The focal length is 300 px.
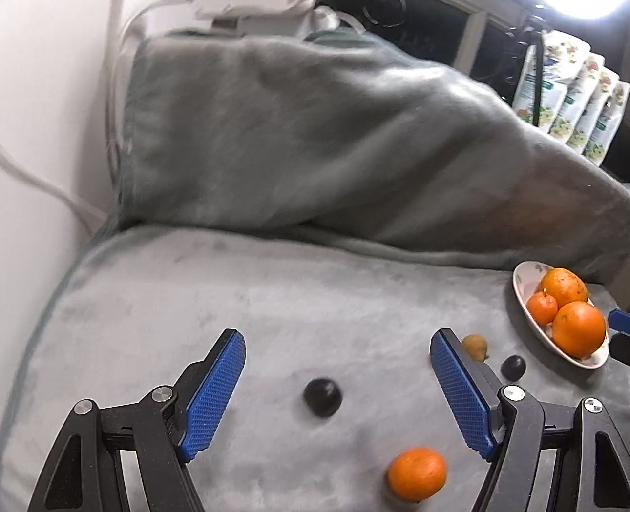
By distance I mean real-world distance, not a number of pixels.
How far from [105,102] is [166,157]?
10.8cm

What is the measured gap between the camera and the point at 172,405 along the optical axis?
0.236ft

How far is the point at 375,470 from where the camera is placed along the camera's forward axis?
0.16 metres

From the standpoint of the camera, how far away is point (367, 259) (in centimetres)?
32.2

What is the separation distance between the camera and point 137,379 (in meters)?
0.17

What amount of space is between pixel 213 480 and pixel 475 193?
0.34 meters

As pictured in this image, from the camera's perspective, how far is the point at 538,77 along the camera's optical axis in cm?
27.7

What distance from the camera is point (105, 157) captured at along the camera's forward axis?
26.2cm

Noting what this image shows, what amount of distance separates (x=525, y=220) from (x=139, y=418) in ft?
1.34

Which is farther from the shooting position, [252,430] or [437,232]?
[437,232]

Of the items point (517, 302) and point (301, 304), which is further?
point (517, 302)

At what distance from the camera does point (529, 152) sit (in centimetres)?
24.9

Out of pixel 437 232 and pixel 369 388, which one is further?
pixel 437 232

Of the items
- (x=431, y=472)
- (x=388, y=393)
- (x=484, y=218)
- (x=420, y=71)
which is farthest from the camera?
(x=484, y=218)

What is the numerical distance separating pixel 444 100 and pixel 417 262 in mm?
189

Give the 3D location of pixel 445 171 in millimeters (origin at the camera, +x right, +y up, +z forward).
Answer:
(135, 89, 285)

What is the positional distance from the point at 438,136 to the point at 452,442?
265 millimetres

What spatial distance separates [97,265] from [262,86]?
0.23 meters

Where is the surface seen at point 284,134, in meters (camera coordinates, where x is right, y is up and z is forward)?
(-0.028, 0.107, 0.251)

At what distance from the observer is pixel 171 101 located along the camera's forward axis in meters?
0.23

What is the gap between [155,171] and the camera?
0.809 ft

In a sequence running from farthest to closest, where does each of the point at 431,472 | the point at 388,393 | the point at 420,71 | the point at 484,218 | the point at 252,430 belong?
the point at 484,218, the point at 420,71, the point at 388,393, the point at 252,430, the point at 431,472

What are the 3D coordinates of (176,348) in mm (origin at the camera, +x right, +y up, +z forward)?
(-105, -69, 200)
